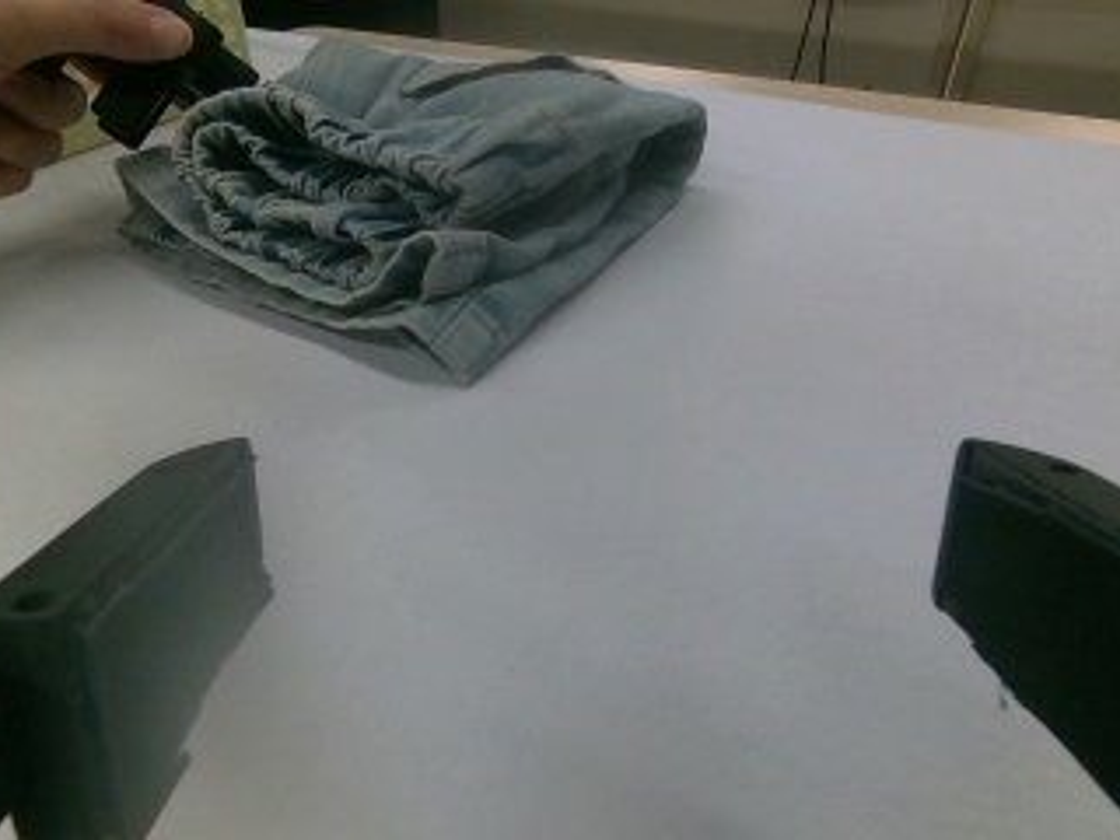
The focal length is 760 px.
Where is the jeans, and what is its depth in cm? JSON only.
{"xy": [435, 194], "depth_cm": 24.0}
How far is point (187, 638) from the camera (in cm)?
7.3
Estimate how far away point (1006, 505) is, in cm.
8.1
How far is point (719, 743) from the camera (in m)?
0.141
